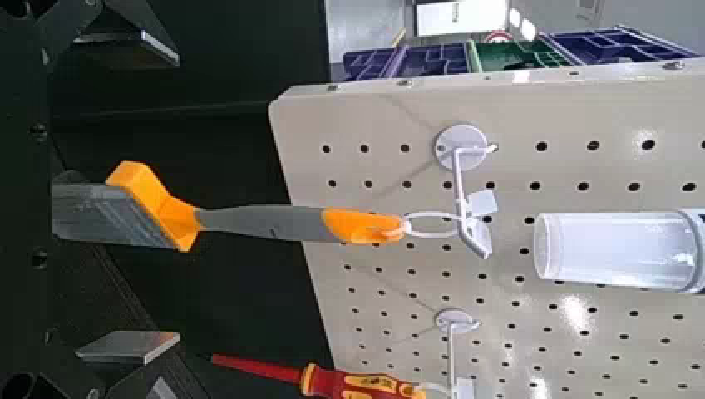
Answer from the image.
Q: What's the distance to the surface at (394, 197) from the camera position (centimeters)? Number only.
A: 27.3
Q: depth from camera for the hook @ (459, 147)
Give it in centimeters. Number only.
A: 23.5
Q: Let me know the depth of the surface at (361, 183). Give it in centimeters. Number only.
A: 27.3
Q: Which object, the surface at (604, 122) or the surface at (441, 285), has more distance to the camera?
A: surface at (441, 285)
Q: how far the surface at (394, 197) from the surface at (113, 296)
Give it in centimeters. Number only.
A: 38.0
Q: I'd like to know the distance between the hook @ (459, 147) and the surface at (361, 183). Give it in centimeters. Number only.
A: 7.7
